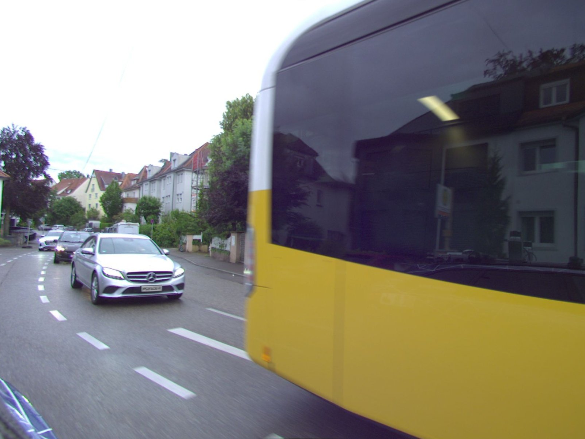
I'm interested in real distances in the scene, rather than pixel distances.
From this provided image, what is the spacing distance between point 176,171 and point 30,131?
57.5 feet

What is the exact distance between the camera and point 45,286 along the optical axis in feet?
30.6

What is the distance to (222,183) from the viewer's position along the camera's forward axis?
19190mm

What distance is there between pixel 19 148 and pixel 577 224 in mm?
50563

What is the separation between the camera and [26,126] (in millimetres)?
41983

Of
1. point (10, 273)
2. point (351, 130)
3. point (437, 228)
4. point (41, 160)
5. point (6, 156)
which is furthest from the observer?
point (41, 160)

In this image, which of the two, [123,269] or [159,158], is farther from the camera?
[159,158]

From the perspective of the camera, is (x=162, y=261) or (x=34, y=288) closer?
(x=162, y=261)

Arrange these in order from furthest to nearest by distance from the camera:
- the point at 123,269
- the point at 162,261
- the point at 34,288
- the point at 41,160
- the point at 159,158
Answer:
the point at 159,158, the point at 41,160, the point at 34,288, the point at 162,261, the point at 123,269

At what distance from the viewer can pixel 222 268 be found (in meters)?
17.0

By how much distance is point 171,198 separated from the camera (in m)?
54.4

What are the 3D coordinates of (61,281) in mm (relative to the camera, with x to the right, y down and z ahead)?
(-6353, 1658, 10280)

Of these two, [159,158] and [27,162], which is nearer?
[27,162]

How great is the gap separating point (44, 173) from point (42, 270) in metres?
37.9

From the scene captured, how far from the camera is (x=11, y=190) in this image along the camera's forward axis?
1551 inches

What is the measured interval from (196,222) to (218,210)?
15.0 m

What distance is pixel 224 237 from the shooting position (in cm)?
2375

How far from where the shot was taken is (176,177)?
53.9 m

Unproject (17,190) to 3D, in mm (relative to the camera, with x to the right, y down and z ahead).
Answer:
(-29483, -3018, 40122)

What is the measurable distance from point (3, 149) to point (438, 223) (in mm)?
49952

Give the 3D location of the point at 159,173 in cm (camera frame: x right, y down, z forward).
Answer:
(-2145, -722, 5962)

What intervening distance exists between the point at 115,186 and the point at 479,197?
86.1 metres

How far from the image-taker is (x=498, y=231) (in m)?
2.11
